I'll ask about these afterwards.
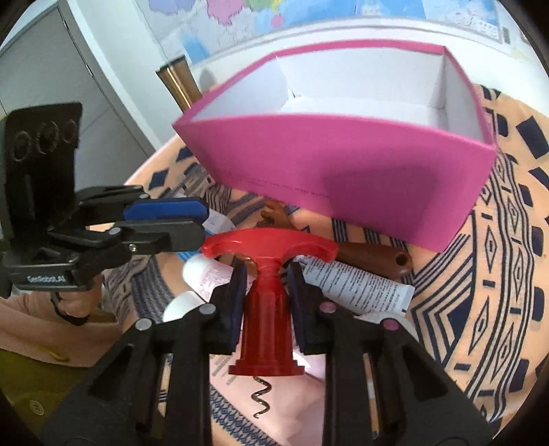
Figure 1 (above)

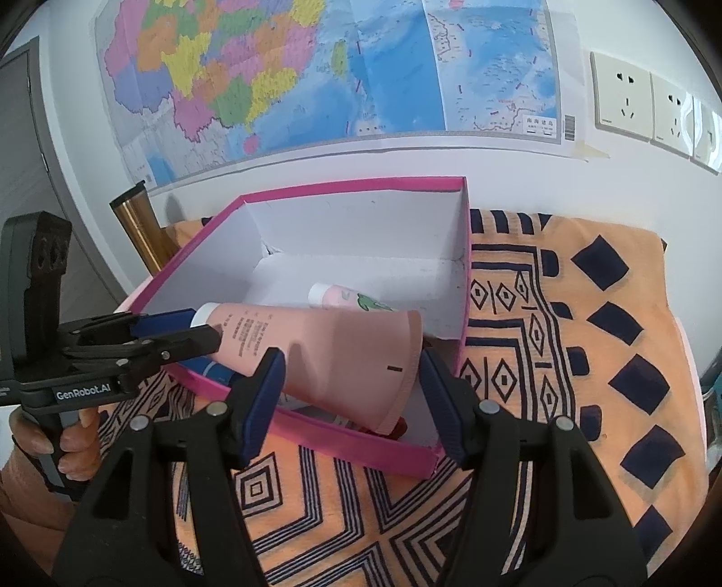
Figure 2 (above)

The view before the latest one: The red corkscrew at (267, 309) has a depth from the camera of 4 inches.
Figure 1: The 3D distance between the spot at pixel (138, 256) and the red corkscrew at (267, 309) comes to 10 inches.
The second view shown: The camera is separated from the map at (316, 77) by 10 inches.
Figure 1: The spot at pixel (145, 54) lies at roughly 22 inches from the camera.
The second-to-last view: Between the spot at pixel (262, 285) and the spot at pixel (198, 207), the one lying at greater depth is the spot at pixel (198, 207).
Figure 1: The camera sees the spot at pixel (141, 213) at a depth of 5 inches.
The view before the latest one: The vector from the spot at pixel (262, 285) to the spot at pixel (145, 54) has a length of 38 inches.
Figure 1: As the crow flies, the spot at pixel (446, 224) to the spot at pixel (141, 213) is 8 inches.
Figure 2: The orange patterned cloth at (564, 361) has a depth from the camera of 7 inches.
